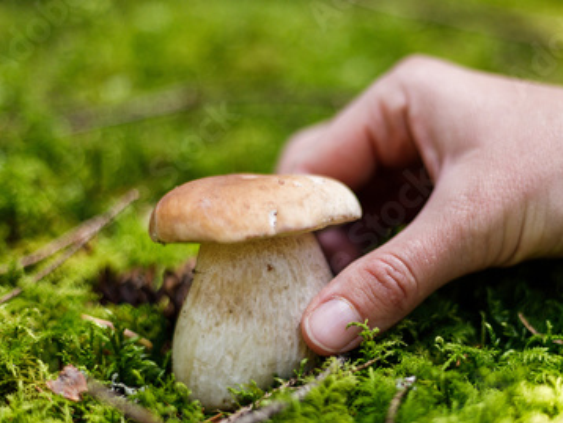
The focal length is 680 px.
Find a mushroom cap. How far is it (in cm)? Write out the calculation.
Pixel: (250, 208)
Edge pixels: (150, 219), (356, 198)
Apparent size = sqrt((356 - 150)^2 + (219 - 198)^2) = 207 px
Actual size: about 6.1 cm
Depth = focal length * actual size / apparent size = 680 * 6.1 / 207 = 20.0 cm
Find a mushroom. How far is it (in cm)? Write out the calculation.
Pixel: (247, 274)
Edge pixels: (213, 408), (274, 175)
Apparent size = sqrt((274 - 213)^2 + (408 - 175)^2) = 241 px
Actual size: about 7.8 cm
Depth = focal length * actual size / apparent size = 680 * 7.8 / 241 = 22.0 cm
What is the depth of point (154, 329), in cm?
24.8
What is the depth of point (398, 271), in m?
0.218
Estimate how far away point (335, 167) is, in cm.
32.1
